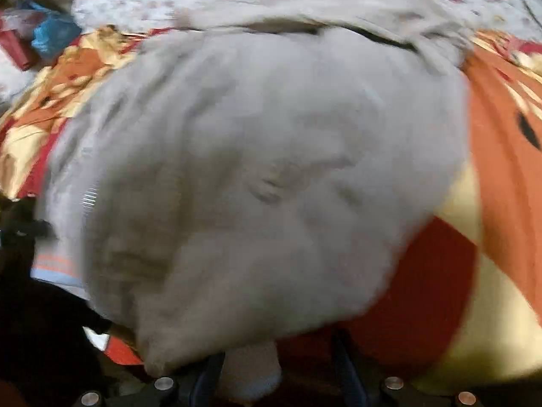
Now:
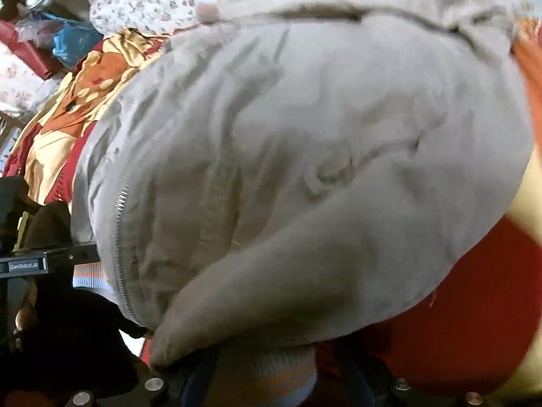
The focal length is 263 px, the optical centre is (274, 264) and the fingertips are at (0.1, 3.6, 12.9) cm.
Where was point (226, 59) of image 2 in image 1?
[190, 68]
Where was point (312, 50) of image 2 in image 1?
[266, 63]
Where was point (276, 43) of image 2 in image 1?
[236, 55]
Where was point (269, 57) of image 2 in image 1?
[229, 69]
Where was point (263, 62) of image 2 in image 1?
[222, 73]
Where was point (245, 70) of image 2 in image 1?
[206, 79]
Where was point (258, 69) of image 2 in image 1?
[217, 79]
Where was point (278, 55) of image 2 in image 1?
[237, 67]
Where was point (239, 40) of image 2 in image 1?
[204, 49]
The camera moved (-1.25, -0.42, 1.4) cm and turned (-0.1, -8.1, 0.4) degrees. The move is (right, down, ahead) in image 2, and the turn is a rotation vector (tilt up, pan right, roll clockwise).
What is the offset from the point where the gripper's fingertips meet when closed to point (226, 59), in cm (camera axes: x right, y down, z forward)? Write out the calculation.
Match in image 1: (190, 68)
Lens distortion: too large to triangulate
Depth ≈ 13.4 cm
Right of the camera ≈ -3.2 cm
Down from the camera ≈ -13.7 cm
From the fingertips = (right, down, depth) − fingertips = (-3.2, -13.7, 13.4) − (0.1, 3.6, 12.9) = (-3.3, -17.3, 0.5) cm
Would the fingertips close on that exact spot? no
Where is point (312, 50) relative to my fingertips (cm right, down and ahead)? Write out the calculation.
Match in image 1: (266, 63)
Lens distortion: too large to triangulate
Depth ≈ 11.7 cm
Right of the camera ≈ 2.3 cm
Down from the camera ≈ -12.8 cm
From the fingertips = (right, down, depth) − fingertips = (2.3, -12.8, 11.7) − (0.1, 3.6, 12.9) = (2.2, -16.4, -1.2) cm
Would the fingertips close on that exact spot? no
